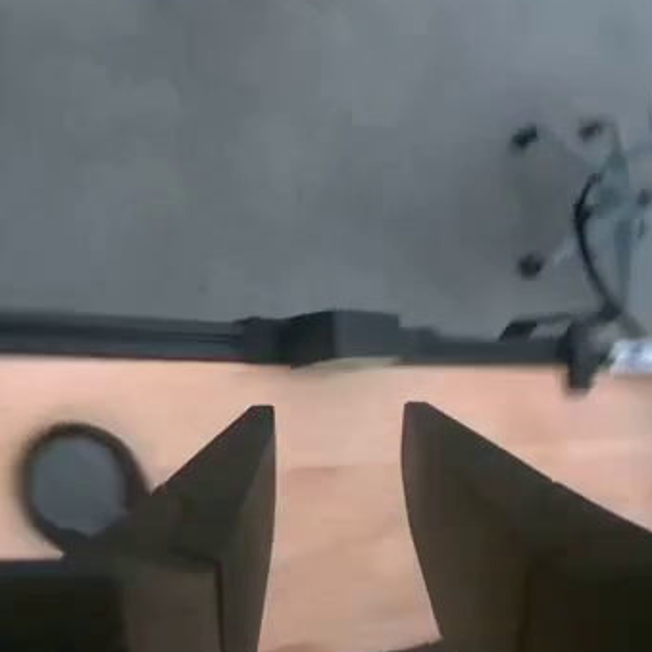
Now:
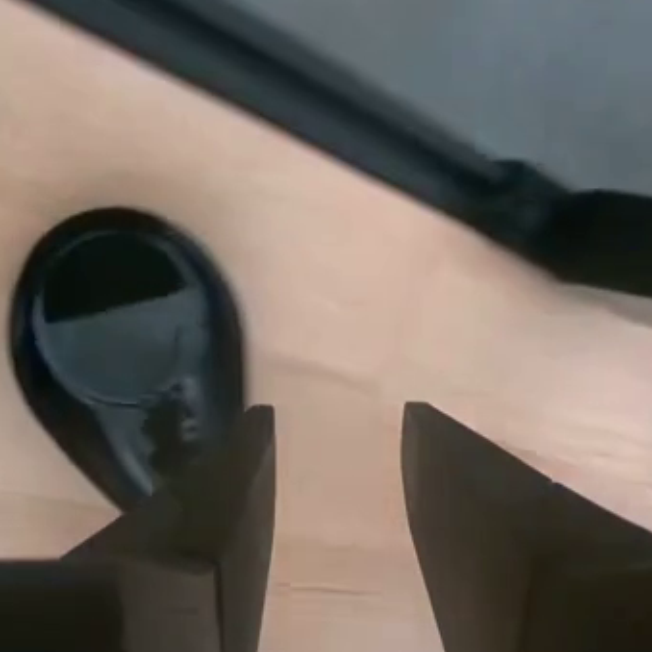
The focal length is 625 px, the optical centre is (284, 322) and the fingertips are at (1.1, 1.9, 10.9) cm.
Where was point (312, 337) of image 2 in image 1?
[176, 452]
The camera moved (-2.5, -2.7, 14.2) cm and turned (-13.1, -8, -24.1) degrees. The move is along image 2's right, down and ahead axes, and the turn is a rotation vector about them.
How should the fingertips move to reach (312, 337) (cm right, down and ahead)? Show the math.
Same point in image 1: (176, 452)
Lens distortion: small
With the camera's turn undone = (176, 452) rotated by (13.1, 8, 24.1) degrees = (250, 275)
Parallax in x = 250 - 312 = -62 px
Pixels from centre = 250 - 284 = -34 px
Depth = (focal length × move right - pixels from centre × move ahead) / parallax = (625 × (-2.5) - (-34) × 14.2) / (-62) = (-1562.5 - (-482.8)) / (-62) = -1079.7 / (-62) = 17.4 cm
Right of the camera = (x - centre x) × depth / focal length = (312 - 284) × 17.4 / 625 = 0.8 cm
Down from the camera = (y - centre y) × depth / focal length = (337 - 322) × 17.4 / 625 = 0.4 cm
Offset = (right, down, depth) - fingertips = (0.8, 0.4, 17.4) - (1.1, 1.9, 10.9) = (-0.3, -1.5, 6.5) cm
Between the fingers? no
